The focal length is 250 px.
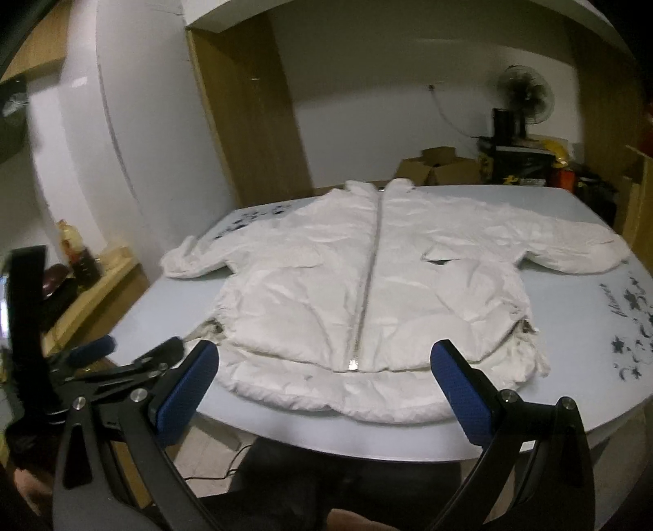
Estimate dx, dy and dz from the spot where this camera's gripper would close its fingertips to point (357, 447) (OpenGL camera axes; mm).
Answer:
(34, -163, -100)

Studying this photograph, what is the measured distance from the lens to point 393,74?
1446 millimetres

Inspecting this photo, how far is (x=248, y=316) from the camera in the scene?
0.389 meters

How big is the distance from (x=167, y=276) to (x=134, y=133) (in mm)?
513

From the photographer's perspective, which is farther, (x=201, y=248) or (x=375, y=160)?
(x=375, y=160)

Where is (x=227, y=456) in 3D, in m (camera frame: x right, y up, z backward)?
(-0.435, -0.814, -0.814)

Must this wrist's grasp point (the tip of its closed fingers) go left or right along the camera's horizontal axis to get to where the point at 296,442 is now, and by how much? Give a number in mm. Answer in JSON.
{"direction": "left", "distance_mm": 37}

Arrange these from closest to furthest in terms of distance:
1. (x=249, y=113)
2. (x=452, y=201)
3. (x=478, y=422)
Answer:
1. (x=478, y=422)
2. (x=452, y=201)
3. (x=249, y=113)

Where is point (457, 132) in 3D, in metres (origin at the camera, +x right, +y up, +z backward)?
(1.038, 1.091, -1.576)

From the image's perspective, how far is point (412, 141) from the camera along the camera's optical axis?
68.61 inches

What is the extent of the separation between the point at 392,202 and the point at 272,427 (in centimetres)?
63.0

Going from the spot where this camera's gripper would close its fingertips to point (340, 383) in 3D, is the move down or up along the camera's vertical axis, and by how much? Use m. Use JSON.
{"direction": "down", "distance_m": 0.093}

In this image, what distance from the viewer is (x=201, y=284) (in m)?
0.605

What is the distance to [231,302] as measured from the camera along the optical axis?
44.0 cm

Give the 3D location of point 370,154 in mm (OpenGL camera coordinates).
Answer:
(367, 963, -1919)

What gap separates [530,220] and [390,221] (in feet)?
1.206

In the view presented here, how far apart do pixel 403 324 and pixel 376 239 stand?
0.904ft

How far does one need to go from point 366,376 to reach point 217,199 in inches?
40.41

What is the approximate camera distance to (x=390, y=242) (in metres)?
0.515

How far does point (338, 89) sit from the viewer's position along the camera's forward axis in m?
1.637

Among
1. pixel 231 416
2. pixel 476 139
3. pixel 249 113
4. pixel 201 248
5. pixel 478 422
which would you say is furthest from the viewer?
pixel 476 139

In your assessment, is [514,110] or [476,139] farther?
[476,139]

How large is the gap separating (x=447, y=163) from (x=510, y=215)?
4.239 feet

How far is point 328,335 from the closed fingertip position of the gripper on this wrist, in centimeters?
22.3

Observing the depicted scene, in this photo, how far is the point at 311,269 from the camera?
478 millimetres

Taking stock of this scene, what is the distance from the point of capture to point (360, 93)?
162.0cm

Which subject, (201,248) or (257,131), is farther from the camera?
(257,131)
